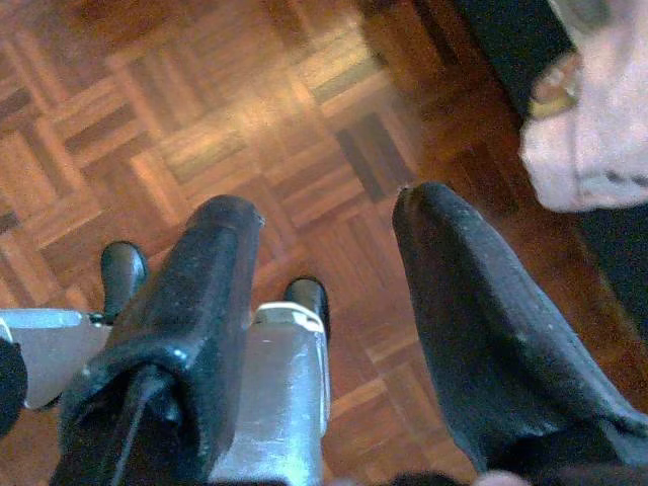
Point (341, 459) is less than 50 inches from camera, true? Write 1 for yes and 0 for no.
1
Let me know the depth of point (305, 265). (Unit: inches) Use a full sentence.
Judging by eye, point (305, 265) is 26.2 inches from the camera.
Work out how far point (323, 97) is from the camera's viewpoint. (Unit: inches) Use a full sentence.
Judging by eye, point (323, 97) is 25.8 inches from the camera.
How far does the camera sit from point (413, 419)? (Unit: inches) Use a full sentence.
The range from the camera to point (413, 419) is 26.6 inches.
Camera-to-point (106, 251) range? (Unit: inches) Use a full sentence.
Point (106, 251) has a depth from the camera of 26.0 inches.
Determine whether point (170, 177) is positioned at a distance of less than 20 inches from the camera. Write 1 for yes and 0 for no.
0
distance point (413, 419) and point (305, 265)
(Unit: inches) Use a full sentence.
The 3D distance between point (413, 419) and point (305, 265) comes to 12.4 inches.
